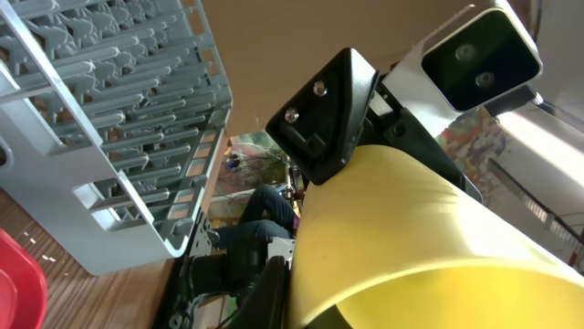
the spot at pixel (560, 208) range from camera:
2.096 m
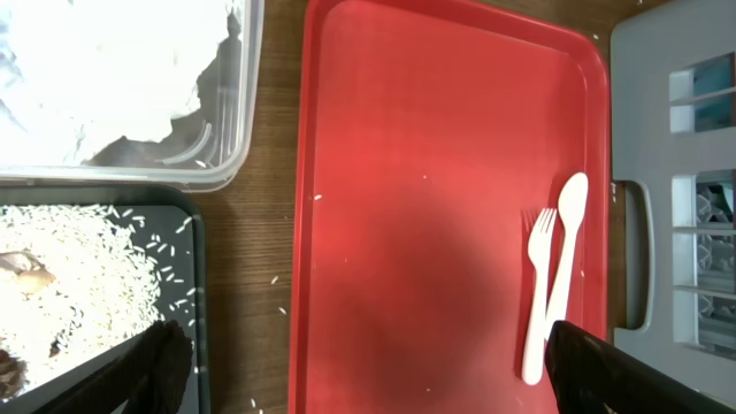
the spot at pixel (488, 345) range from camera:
0.323 m
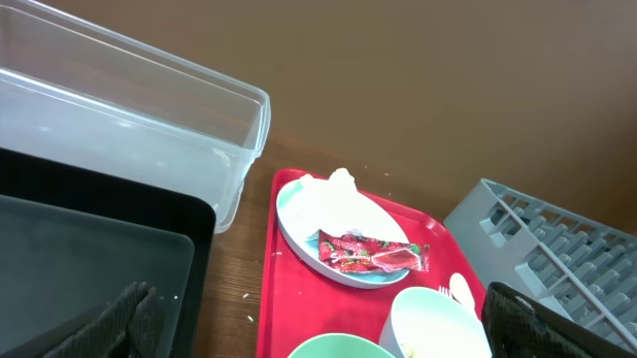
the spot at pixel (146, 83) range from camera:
0.423 m
